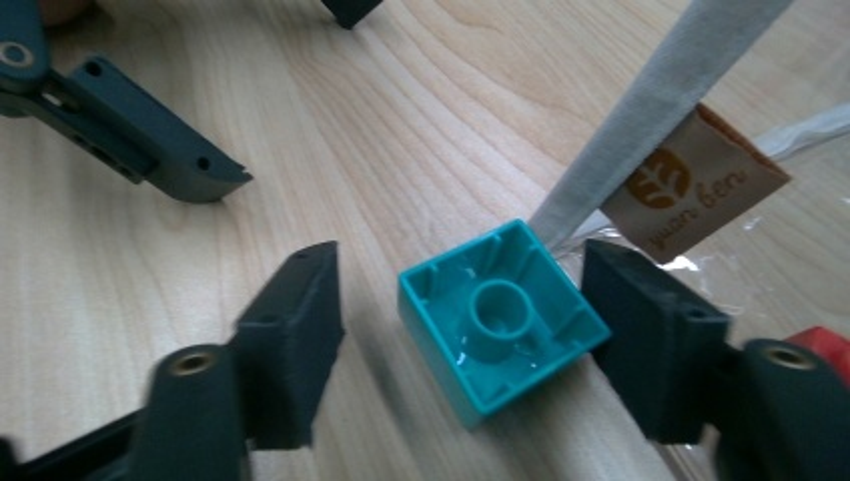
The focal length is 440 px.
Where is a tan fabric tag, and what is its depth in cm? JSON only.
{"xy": [694, 187], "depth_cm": 7.5}
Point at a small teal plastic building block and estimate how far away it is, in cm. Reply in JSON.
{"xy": [504, 321], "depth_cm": 8.4}
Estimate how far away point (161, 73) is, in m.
0.151
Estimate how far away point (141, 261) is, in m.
0.112
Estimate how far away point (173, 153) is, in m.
0.097
